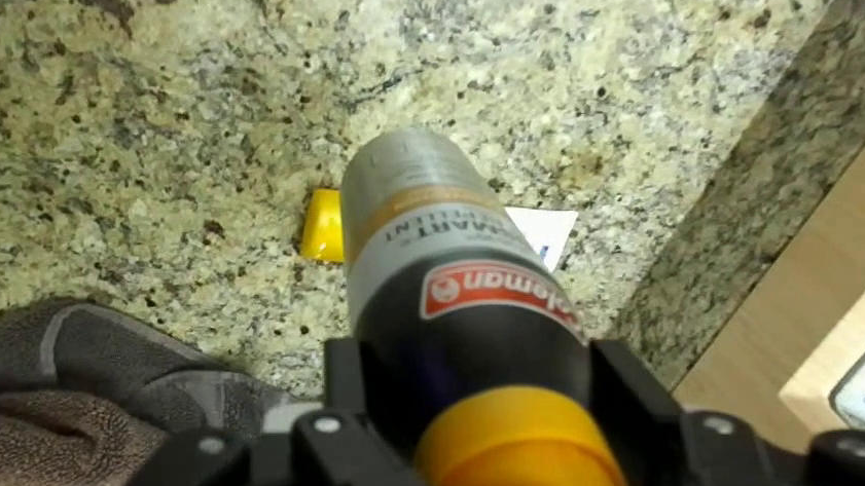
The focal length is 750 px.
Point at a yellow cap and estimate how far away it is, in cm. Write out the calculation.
Position in the image: (322, 233)
Opposite edges: (322, 189), (322, 260)
Apparent size = 260 - 189 = 71 px
True size ≈ 4.0 cm
Depth = focal length · true size / apparent size = 750 · 4.0 / 71 = 42.3 cm
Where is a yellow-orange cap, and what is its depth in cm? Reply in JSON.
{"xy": [513, 457], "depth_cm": 11.8}
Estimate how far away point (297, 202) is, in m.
0.444
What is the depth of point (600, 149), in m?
0.440
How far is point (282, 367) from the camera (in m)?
0.508
